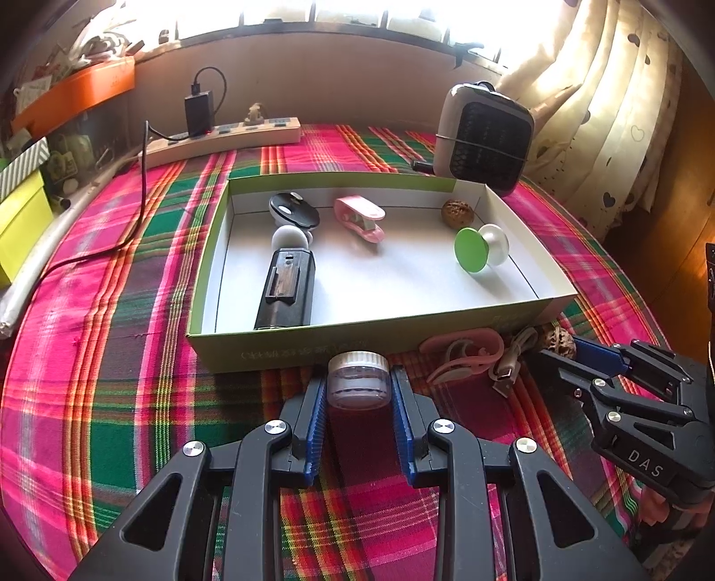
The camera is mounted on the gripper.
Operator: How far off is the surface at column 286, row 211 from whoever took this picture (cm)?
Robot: 17.7 centimeters
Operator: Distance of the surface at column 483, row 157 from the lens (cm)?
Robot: 25.5 centimeters
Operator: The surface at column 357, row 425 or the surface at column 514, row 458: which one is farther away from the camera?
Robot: the surface at column 357, row 425
